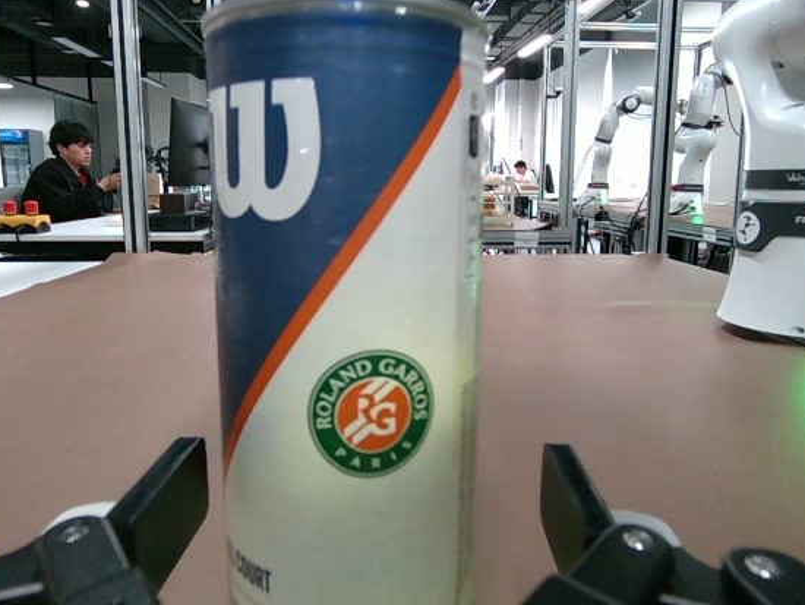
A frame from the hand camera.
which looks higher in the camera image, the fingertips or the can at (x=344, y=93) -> the can at (x=344, y=93)
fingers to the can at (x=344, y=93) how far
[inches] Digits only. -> 4.2
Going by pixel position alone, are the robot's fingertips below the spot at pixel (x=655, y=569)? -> no
